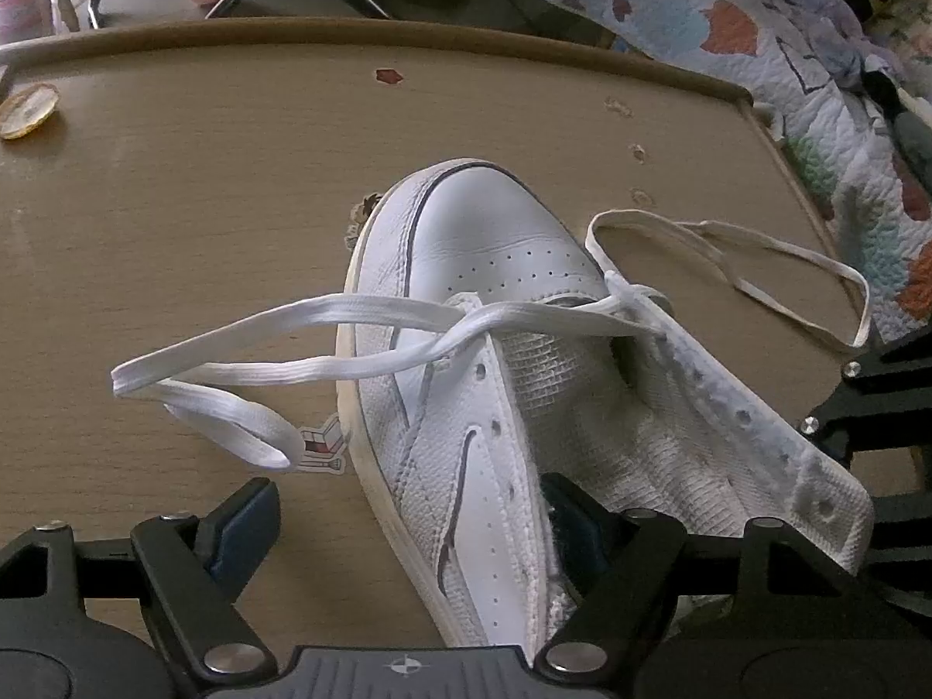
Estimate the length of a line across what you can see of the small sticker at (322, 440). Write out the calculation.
True size ≈ 1.6 cm
Edges: (319, 472), (324, 422)
Size in pixels = √((324 − 319)² + (472 − 422)²) = 50 px
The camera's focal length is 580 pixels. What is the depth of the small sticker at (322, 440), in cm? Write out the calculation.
Depth = focal length × true size ÷ size in pixels = 580 × 1.6 ÷ 50 = 18.6 cm
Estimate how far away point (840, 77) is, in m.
0.61
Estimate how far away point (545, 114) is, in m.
0.28
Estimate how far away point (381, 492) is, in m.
0.15
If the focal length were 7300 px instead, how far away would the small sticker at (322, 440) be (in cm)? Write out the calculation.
Depth = focal length × true size ÷ size in pixels = 7300 × 1.6 ÷ 50 = 233.6 cm
